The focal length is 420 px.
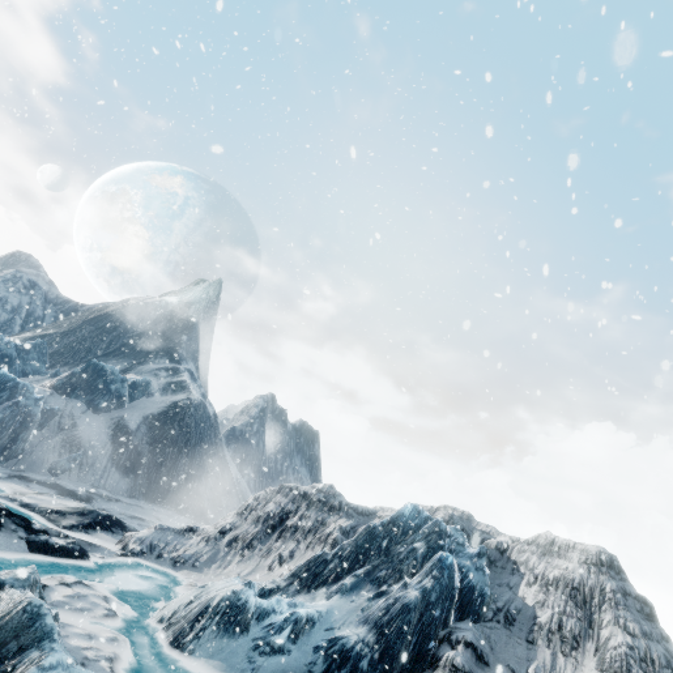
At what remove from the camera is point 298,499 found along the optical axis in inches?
829

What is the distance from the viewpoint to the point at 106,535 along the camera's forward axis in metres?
19.2

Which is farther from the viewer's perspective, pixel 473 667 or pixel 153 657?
pixel 473 667

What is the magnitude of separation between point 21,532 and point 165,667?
770 centimetres

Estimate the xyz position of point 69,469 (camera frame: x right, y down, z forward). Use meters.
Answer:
(-19.68, 10.01, 32.80)

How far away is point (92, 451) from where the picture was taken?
35179 mm

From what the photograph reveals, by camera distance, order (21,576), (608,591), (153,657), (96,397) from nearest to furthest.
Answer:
(21,576) → (153,657) → (608,591) → (96,397)

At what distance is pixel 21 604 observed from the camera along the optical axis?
661 cm

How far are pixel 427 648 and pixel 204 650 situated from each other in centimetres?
584

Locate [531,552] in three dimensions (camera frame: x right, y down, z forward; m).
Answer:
(7.45, 8.23, 15.30)

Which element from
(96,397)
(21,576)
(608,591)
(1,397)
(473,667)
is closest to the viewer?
(21,576)

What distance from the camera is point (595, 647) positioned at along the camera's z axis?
36.4ft

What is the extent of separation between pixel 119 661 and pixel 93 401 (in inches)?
1429

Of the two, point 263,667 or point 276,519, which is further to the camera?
point 276,519

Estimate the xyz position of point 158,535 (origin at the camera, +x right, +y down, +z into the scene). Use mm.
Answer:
(-7728, 8790, 19048)

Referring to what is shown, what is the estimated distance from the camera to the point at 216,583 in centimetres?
1220

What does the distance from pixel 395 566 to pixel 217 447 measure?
3479 centimetres

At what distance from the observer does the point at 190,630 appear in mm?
10056

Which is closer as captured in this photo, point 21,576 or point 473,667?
point 21,576

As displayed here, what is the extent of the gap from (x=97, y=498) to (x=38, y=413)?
9984mm

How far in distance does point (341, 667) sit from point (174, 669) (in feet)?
13.0

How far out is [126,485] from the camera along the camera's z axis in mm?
35104

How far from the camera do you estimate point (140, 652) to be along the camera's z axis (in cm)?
983
